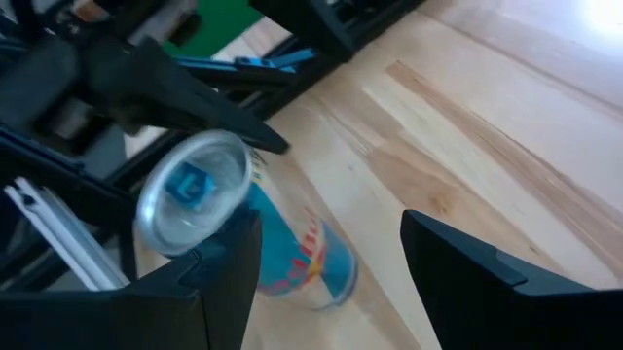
Operator: What is the distance that the fingertips are from the can at (208, 179)? No need to be exact.
Robot: 0.05 m
